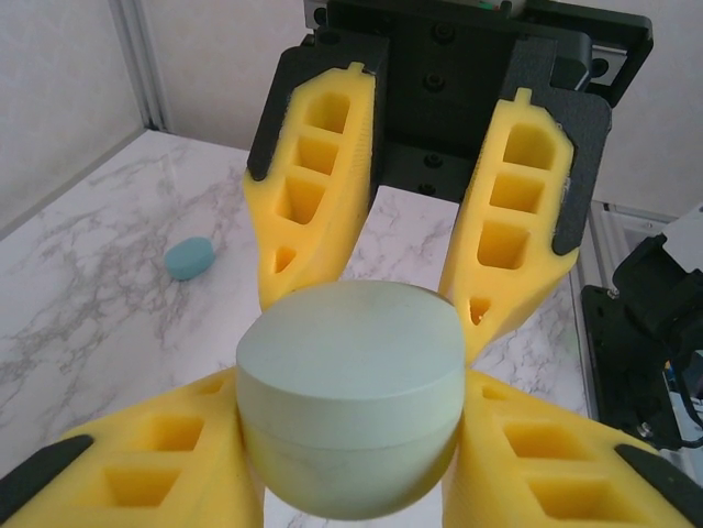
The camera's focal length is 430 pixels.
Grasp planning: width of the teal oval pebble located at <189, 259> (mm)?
Maybe 57 millimeters.
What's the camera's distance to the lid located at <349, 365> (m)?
That's 0.062 meters.
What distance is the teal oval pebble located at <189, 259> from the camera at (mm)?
498 millimeters, roughly.
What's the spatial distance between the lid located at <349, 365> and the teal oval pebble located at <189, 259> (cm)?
It's about 47.5 centimeters.
